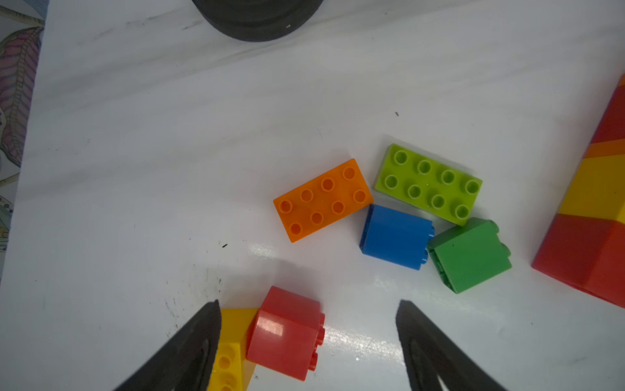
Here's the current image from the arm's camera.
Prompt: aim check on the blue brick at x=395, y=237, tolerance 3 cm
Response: no

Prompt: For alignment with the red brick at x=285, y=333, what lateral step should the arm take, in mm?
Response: Looks like 15 mm to the left.

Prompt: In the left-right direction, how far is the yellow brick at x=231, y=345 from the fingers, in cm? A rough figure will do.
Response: Just about 5 cm to the left.

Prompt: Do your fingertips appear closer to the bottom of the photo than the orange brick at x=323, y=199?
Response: Yes.

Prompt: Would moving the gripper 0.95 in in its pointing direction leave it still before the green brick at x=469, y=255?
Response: yes

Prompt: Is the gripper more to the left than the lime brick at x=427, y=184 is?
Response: yes

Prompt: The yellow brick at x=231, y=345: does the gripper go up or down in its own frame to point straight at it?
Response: It's down in the gripper's frame.

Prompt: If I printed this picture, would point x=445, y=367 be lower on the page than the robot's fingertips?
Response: Yes.

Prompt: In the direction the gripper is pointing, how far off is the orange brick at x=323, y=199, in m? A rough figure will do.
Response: 0.07 m forward.

